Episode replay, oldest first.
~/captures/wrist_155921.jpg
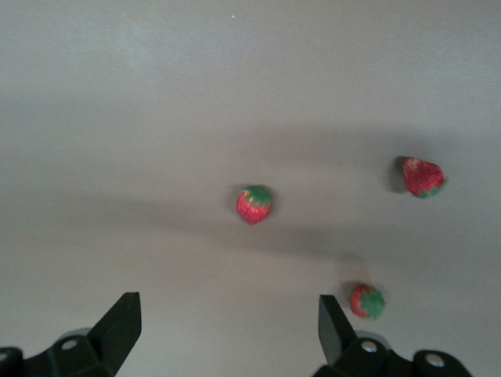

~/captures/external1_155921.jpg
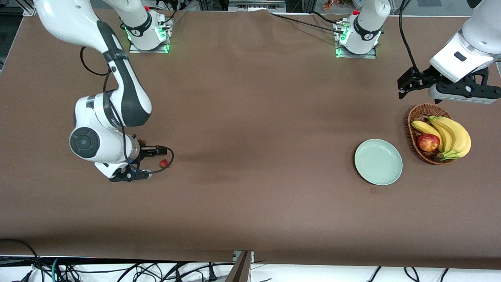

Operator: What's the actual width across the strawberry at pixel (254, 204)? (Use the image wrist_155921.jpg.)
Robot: 1.3 inches.
